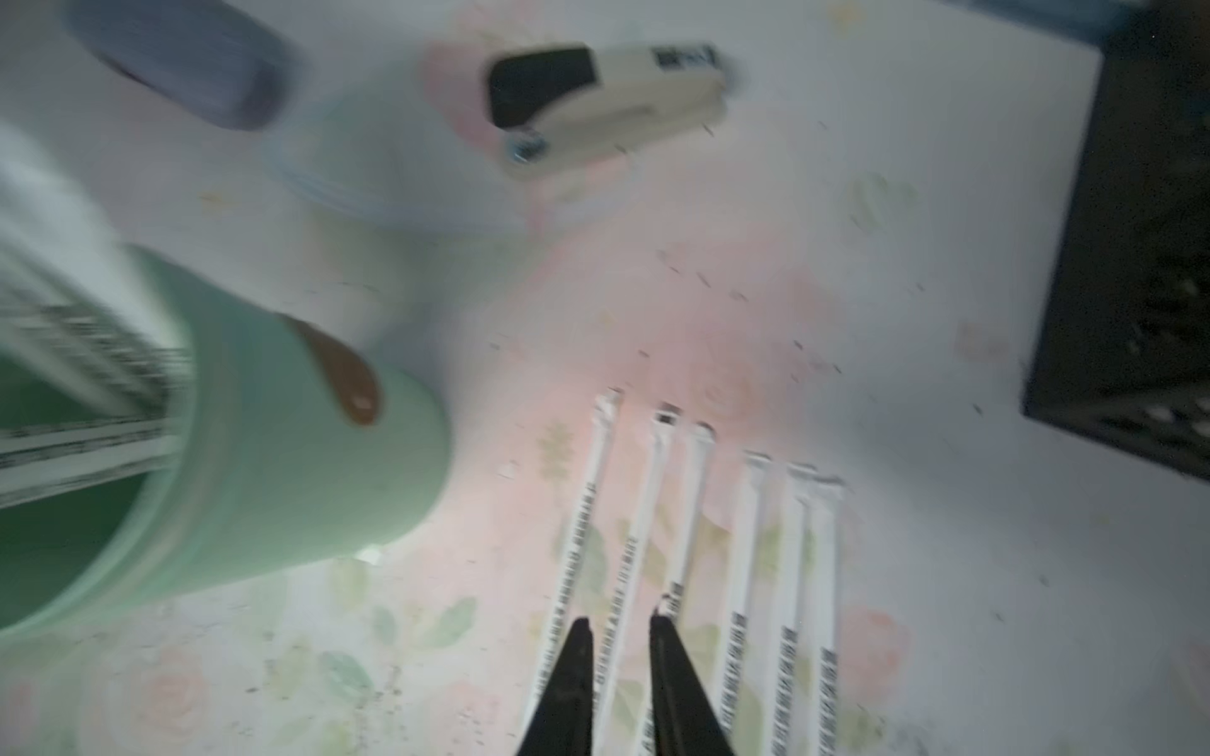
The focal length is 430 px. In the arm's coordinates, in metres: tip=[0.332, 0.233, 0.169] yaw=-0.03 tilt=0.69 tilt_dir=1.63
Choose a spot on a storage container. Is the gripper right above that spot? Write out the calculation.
Storage container: pixel (275, 458)
Spot straight below the gripper: (631, 550)
Offset right in the image ≈ -0.113 m
Offset up in the image ≈ 0.039 m
Image right, in the arm's axes = (cos(yaw), sin(yaw)) = (cos(-0.03), sin(-0.03)) = (1.000, -0.030)
Image up, in the arm's axes = (-sin(yaw), cos(yaw)) = (0.030, 1.000)
Move = offset right × image right + offset up × image up = -0.113 × (1.000, -0.030) + 0.039 × (0.030, 1.000) = (-0.112, 0.042) m
New position = tip + move = (0.332, 0.233) + (-0.112, 0.042) = (0.220, 0.275) m
Length of the move = √((-0.112)² + 0.042²) = 0.120 m
Lined up (within 0.02 m)? 0.120 ≥ 0.02, so no
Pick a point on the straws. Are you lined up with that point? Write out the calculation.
Straws: pixel (648, 498)
Spot straight below the gripper: (631, 550)
Offset right in the image ≈ 0.010 m
Offset up in the image ≈ 0.027 m
Image right, in the arm's axes = (cos(yaw), sin(yaw)) = (cos(-0.03), sin(-0.03)) = (1.000, -0.030)
Image up, in the arm's axes = (-sin(yaw), cos(yaw)) = (0.030, 1.000)
Move = offset right × image right + offset up × image up = 0.010 × (1.000, -0.030) + 0.027 × (0.030, 1.000) = (0.011, 0.027) m
New position = tip + move = (0.332, 0.233) + (0.011, 0.027) = (0.343, 0.260) m
Length of the move = √(0.011² + 0.027²) = 0.029 m
Lined up (within 0.02 m)? 0.029 ≥ 0.02, so no
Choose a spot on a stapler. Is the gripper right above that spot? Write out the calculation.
Stapler: pixel (609, 98)
Spot straight below the gripper: (631, 550)
Offset right in the image ≈ -0.012 m
Offset up in the image ≈ 0.250 m
Image right, in the arm's axes = (cos(yaw), sin(yaw)) = (cos(-0.03), sin(-0.03)) = (1.000, -0.030)
Image up, in the arm's axes = (-sin(yaw), cos(yaw)) = (0.030, 1.000)
Move = offset right × image right + offset up × image up = -0.012 × (1.000, -0.030) + 0.250 × (0.030, 1.000) = (-0.005, 0.250) m
New position = tip + move = (0.332, 0.233) + (-0.005, 0.250) = (0.327, 0.483) m
Length of the move = √((-0.005)² + 0.250²) = 0.250 m
Lined up (within 0.02 m)? 0.250 ≥ 0.02, so no
